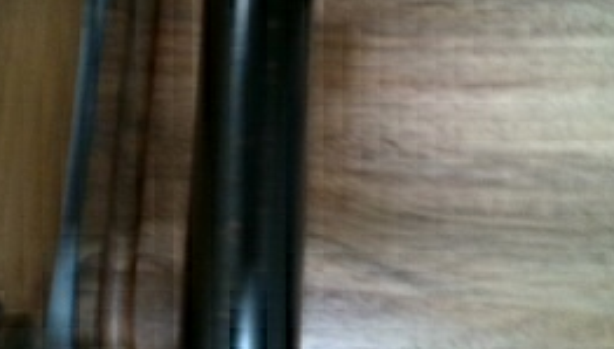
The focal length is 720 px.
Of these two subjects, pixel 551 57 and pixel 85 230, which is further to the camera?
pixel 551 57

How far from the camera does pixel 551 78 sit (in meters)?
0.21

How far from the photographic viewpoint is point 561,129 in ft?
0.68

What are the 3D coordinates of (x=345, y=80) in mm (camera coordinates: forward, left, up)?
(206, -11, 27)

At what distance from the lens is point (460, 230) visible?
200mm

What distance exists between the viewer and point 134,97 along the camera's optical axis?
0.20 metres

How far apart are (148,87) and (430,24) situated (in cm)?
8.3

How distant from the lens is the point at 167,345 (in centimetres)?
18.7

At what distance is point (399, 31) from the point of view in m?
0.21

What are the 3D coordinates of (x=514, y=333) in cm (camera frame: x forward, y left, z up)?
(19.5, -5.4, -4.1)

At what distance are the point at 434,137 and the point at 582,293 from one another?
56 millimetres

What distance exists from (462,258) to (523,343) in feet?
0.09

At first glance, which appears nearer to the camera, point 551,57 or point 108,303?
point 108,303

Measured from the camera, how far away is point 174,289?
0.19 m

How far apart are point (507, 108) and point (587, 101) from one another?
0.074 ft

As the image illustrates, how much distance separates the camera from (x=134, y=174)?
19.5cm
